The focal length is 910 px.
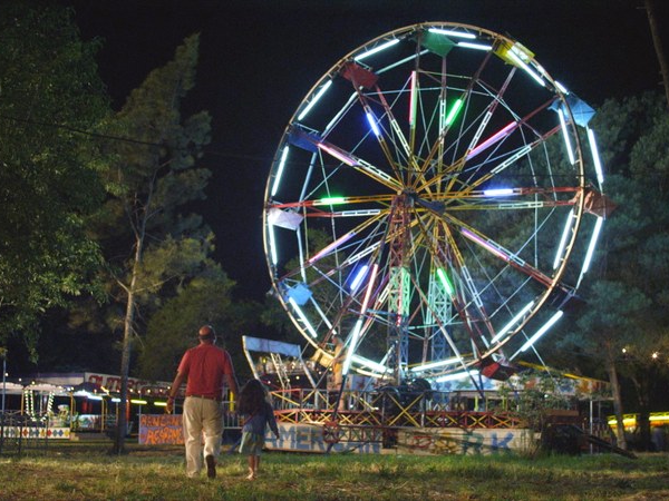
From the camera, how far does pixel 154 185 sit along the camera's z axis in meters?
27.8

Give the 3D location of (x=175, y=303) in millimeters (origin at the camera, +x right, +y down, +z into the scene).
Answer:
(-6378, 2127, 36494)

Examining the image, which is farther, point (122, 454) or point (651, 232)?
point (651, 232)

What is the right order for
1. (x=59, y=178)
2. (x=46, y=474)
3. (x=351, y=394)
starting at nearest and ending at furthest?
1. (x=46, y=474)
2. (x=59, y=178)
3. (x=351, y=394)

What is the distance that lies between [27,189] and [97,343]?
30332 mm

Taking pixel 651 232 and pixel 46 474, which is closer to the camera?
pixel 46 474

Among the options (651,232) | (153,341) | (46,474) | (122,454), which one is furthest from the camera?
(153,341)

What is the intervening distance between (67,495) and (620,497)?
17.0 feet

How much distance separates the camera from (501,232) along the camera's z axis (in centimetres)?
3142

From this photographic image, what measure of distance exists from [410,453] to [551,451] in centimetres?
354

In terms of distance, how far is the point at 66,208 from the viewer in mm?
15329

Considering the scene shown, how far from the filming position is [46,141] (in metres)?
14.2

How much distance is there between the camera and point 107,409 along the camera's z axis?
153ft

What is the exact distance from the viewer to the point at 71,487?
8459mm

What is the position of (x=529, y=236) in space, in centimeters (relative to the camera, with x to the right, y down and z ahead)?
(620, -44, 2887)

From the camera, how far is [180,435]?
82.0 ft

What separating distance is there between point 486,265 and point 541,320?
19.0 feet

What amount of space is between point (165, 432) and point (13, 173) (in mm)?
13314

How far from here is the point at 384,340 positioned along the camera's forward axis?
40.3 meters

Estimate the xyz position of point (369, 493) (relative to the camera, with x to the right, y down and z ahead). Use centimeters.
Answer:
(33, 230, 858)

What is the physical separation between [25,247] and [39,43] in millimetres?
3186

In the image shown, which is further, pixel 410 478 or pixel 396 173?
pixel 396 173

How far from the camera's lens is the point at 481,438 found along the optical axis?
2038cm
